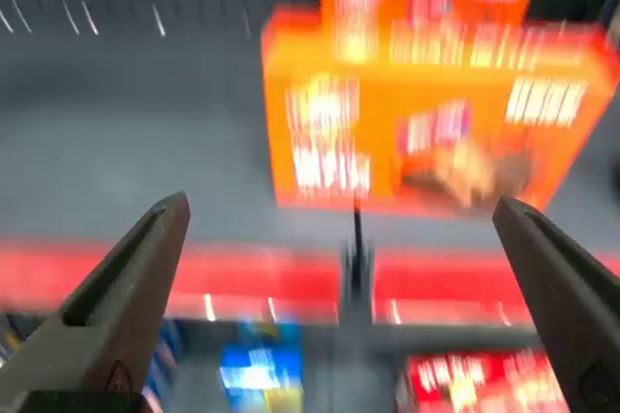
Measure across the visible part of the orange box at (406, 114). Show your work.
Physical size ≈ 17.4 cm
Endpoints: (267, 107), (594, 125)
Apparent size = √((594 - 267)² + (125 - 107)²) = 327 px
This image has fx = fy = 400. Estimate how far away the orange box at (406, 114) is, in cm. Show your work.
Depth = focal length · physical size / apparent size = 400 · 17.4 / 327 = 21.3 cm
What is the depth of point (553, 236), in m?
0.101
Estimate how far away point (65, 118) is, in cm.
34.0
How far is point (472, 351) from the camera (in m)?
0.670
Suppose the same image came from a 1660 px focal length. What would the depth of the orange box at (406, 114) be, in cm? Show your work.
Depth = focal length · physical size / apparent size = 1660 · 17.4 / 327 = 88.3 cm
